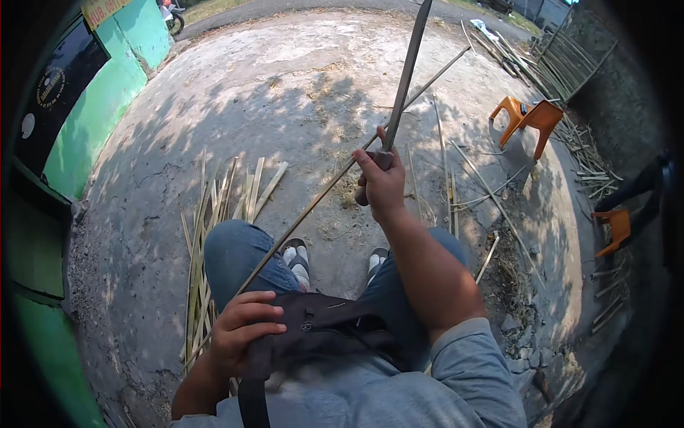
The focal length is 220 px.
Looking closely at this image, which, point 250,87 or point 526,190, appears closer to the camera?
point 526,190

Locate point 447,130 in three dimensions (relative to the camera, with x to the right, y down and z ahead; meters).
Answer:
(0.536, -0.450, 0.976)

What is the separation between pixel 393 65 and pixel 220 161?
1238 millimetres

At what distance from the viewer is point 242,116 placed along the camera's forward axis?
3.281ft

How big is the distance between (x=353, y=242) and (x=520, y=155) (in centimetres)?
116.4

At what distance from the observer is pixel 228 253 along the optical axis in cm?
35.1

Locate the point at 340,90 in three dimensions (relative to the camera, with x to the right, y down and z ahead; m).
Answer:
(-0.014, -0.707, 1.072)

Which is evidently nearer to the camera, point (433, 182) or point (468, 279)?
point (468, 279)

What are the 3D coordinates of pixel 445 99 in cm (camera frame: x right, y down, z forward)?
(61.8, -71.6, 107.4)

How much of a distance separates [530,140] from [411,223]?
138.0 cm

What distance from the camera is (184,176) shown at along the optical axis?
0.838m

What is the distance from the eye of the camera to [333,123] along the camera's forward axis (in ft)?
3.217

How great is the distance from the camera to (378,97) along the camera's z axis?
3.448 feet

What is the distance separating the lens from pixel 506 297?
0.727 metres

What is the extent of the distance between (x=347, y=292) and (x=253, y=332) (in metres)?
0.582

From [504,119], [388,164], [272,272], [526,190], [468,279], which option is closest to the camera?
[468,279]

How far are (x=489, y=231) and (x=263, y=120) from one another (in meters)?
1.219

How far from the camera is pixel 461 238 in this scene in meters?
0.817

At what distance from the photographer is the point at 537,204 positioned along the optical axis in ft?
2.795

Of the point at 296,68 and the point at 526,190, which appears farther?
the point at 296,68

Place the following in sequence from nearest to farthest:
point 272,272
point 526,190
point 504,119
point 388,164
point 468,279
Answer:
point 468,279
point 388,164
point 272,272
point 526,190
point 504,119

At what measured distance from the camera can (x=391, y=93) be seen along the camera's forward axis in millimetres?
1059

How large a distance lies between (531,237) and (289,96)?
4.977ft
